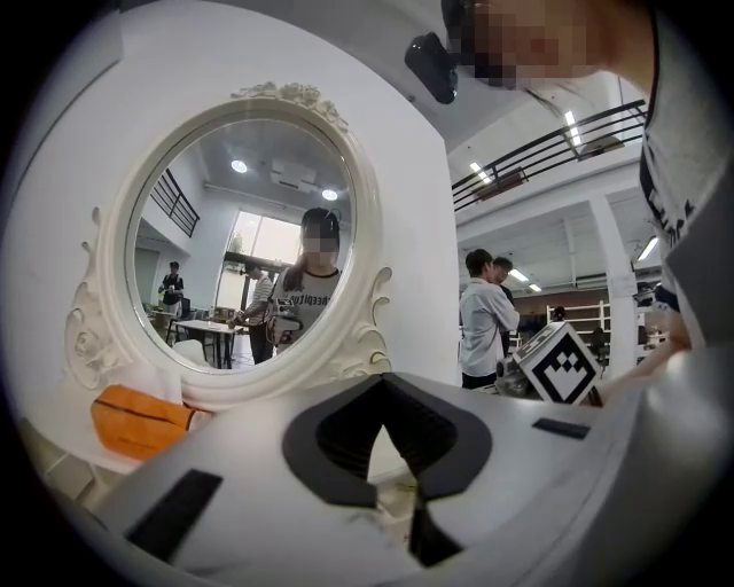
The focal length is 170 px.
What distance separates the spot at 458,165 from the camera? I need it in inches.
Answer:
80.6 in or so.
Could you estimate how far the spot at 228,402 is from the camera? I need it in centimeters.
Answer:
Its depth is about 17.5 cm.
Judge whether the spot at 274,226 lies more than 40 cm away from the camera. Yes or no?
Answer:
no
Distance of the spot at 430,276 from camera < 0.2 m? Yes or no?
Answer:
no
